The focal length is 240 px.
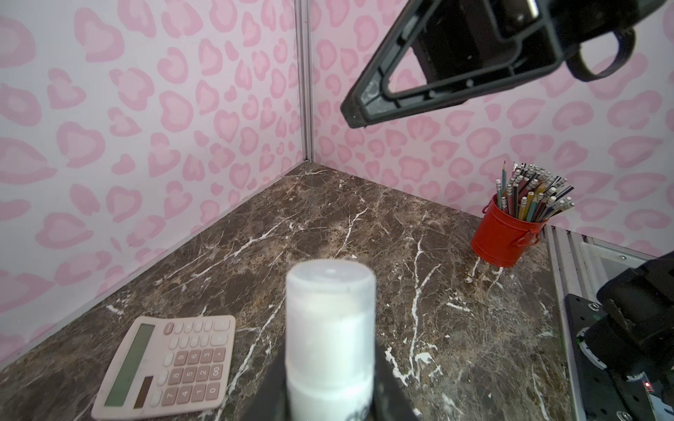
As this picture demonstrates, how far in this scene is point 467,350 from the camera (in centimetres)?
36.7

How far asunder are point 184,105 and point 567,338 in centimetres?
79.7

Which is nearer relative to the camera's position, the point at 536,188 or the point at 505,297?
the point at 536,188

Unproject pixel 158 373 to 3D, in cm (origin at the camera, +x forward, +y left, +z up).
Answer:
(31.9, 22.9, -20.7)

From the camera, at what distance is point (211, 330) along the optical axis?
0.371m

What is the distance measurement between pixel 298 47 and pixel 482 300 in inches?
29.62

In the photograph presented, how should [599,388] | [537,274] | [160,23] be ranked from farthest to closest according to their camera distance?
[537,274], [160,23], [599,388]

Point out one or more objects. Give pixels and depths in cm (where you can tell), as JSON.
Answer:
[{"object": "whole red pencil cup", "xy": [504, 237], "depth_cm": 45.6}, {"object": "white glue stick", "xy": [330, 335]}]

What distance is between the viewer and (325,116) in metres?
0.792

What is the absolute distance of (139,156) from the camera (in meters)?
0.447

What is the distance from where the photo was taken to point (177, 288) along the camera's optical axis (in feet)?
1.463

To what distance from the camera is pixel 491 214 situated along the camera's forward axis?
46.8 centimetres

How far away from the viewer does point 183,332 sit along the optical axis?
1.194ft

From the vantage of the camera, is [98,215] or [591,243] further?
[591,243]

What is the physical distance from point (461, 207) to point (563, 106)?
0.979 ft

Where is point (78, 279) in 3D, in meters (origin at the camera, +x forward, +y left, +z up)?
(0.420, 0.445, -0.115)

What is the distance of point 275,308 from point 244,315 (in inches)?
2.07

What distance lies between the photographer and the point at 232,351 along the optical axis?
36.4 cm
